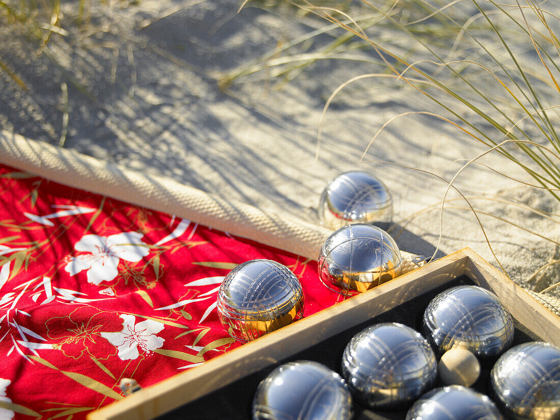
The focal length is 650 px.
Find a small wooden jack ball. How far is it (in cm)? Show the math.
Pixel: (458, 367)
Edge pixels: (437, 364), (480, 370)
Size in pixels = √((480 − 437)² + (370 − 364)²) = 43 px
True size ≈ 3.0 cm
Depth = focal length × true size / size in pixels = 650 × 3.0 / 43 = 45.3 cm
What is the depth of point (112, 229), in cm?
66.4
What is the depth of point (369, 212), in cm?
62.2
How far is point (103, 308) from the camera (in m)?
0.564
